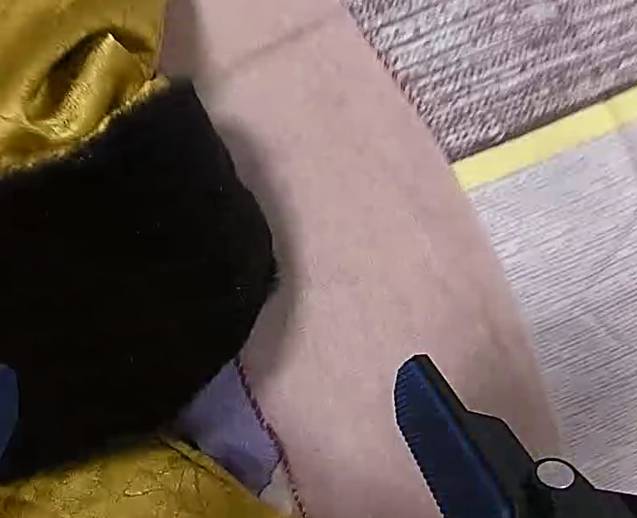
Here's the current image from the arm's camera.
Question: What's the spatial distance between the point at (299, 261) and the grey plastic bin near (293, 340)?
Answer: I'd need a view that shows the grey plastic bin, and this one doesn't.

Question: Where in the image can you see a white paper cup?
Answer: I don't see the white paper cup anywhere in the frame.

